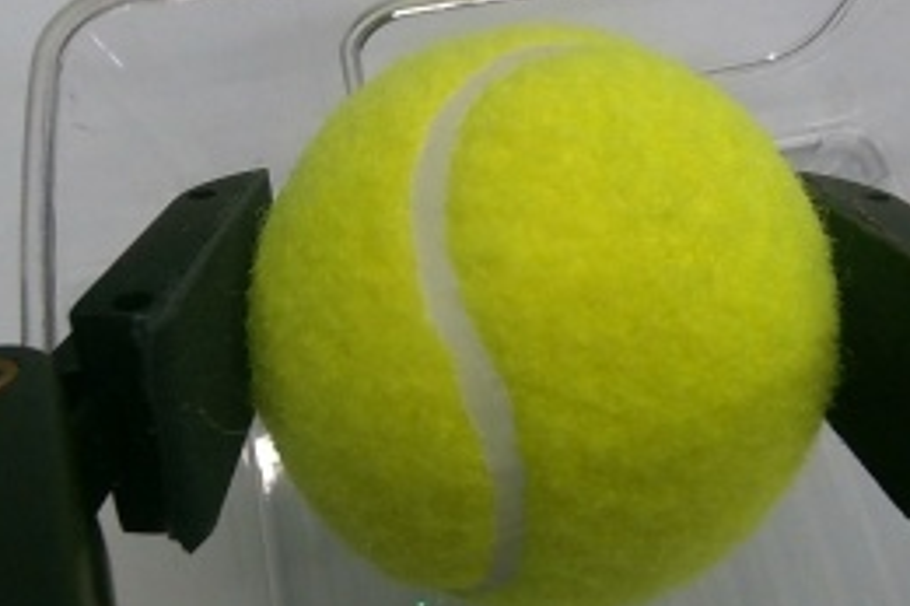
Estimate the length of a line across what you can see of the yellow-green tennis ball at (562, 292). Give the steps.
True span ≈ 6.5 cm
Opposite edges: (381, 565), (704, 81)
Apparent span = √((704 − 381)² + (565 − 81)²) = 582 px
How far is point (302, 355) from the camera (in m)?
0.08
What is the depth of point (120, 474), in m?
0.08
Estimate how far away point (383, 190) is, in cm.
7.7
